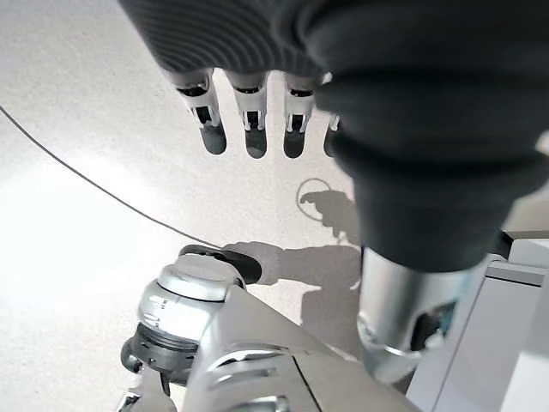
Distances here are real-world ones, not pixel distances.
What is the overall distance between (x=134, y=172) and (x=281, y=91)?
0.412m

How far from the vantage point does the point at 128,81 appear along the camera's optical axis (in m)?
0.580

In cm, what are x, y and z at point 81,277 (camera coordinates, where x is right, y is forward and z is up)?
(-38.0, 53.0, -10.4)

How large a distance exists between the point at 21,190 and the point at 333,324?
2.408ft

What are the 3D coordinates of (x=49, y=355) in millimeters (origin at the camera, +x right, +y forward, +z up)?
(-417, 498, -246)

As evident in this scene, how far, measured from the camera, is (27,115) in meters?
0.534

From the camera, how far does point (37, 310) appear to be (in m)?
0.502

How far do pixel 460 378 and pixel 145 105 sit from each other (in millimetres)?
878

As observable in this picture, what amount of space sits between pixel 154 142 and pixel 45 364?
0.483m

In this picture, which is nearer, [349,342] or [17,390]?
[17,390]

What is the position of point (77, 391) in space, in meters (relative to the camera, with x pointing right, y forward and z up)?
(-0.369, 0.505, -0.318)

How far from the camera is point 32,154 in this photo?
1.736ft

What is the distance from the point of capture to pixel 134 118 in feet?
1.899

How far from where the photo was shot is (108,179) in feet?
1.837

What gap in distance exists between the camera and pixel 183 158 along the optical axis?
60.2 centimetres

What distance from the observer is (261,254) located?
0.639 meters

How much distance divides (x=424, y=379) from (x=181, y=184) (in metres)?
0.718

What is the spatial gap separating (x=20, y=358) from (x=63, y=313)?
101 mm

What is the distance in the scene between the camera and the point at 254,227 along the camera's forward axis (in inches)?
25.10
